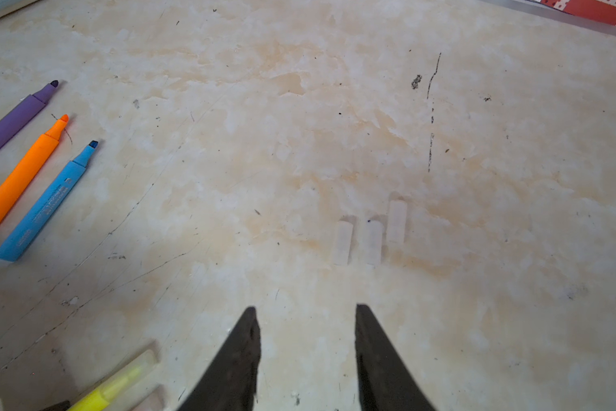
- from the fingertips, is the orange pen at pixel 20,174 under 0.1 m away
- No
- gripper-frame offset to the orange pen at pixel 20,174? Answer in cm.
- 27.6 cm left; 3.1 cm down; 16.5 cm forward
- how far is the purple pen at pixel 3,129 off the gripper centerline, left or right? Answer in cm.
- 31.1 cm left
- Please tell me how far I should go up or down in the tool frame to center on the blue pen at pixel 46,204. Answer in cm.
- 5.0 cm down
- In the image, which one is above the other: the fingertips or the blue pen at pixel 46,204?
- The blue pen at pixel 46,204
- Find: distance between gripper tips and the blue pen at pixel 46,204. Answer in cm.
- 28.8 cm
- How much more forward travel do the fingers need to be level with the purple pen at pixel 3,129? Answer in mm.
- 200 mm
